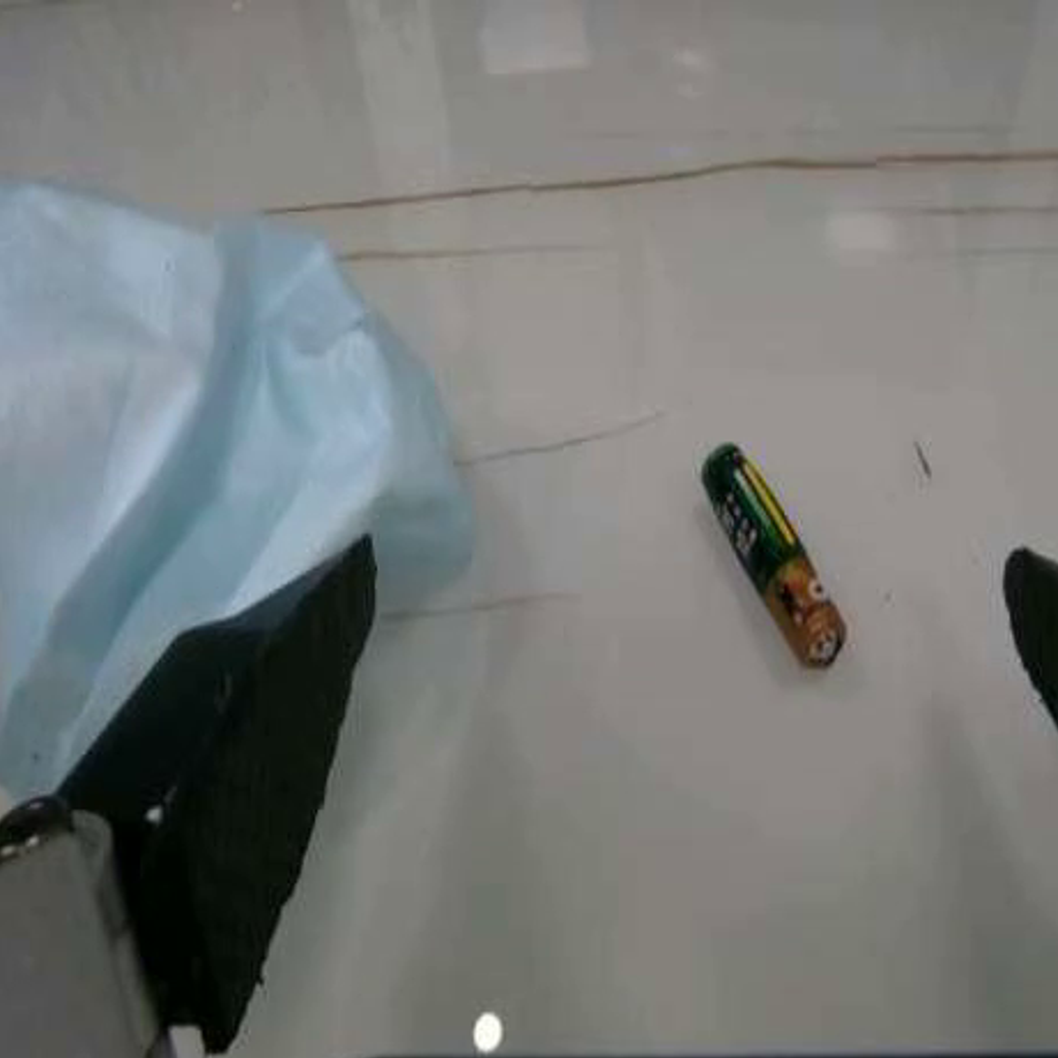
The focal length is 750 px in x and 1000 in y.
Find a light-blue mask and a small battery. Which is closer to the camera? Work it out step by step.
Light-blue mask: at (90, 530), depth ~ 11.4 cm
Small battery: at (776, 555), depth ~ 14.7 cm
Depths: 11.4 < 14.7
Closer: light-blue mask
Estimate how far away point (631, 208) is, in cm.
24.7
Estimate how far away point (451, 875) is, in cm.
12.2
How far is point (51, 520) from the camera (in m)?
0.111
